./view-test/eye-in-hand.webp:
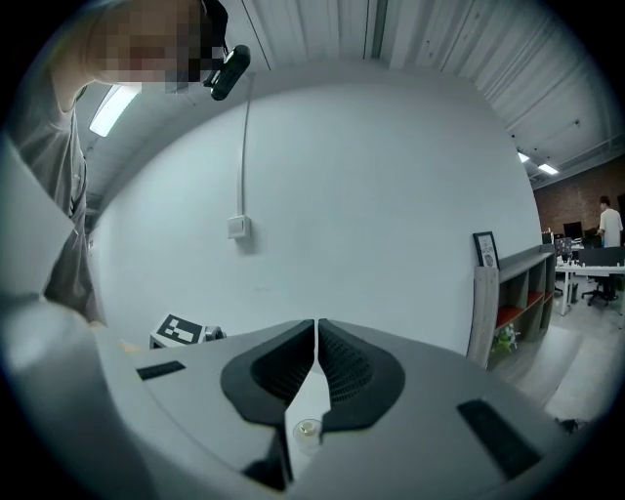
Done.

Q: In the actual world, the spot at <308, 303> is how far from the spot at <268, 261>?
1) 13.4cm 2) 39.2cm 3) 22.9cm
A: 3
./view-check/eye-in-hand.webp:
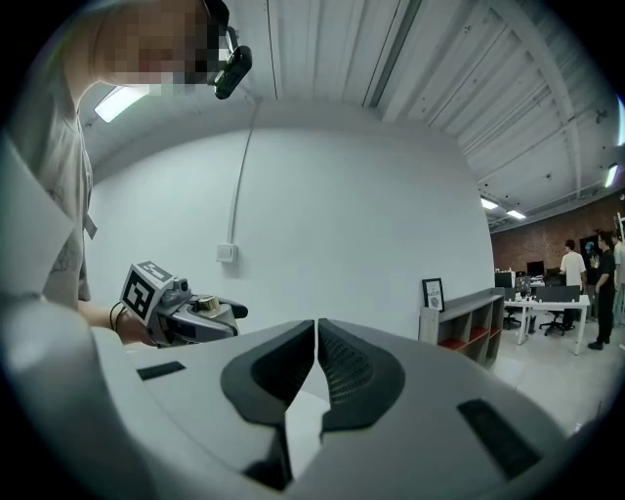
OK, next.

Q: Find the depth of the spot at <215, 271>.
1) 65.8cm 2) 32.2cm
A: 1
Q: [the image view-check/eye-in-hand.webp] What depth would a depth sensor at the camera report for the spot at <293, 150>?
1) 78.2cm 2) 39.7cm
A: 1
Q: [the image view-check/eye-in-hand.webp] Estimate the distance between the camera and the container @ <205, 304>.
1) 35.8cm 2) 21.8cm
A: 2
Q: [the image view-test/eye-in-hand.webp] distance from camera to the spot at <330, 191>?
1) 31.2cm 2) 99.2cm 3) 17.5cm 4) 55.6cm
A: 4
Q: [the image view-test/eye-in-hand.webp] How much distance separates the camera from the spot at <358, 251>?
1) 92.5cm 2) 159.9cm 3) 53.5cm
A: 3
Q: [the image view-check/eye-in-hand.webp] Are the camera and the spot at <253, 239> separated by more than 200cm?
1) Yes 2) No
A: 2
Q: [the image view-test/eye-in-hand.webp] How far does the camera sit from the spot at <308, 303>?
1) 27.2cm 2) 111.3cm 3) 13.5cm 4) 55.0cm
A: 4
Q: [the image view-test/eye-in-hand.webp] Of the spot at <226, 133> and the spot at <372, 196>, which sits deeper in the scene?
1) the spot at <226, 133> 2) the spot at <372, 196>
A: 1
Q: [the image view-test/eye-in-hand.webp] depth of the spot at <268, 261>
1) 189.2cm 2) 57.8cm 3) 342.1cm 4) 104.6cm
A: 2
